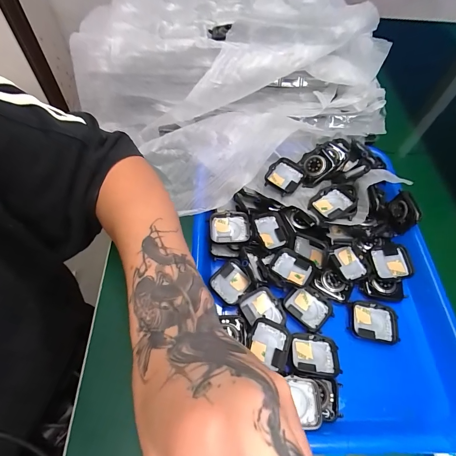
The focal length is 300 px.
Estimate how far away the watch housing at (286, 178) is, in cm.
34.5
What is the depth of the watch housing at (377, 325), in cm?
29.6
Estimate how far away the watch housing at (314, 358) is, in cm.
27.6
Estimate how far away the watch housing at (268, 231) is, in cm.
33.4
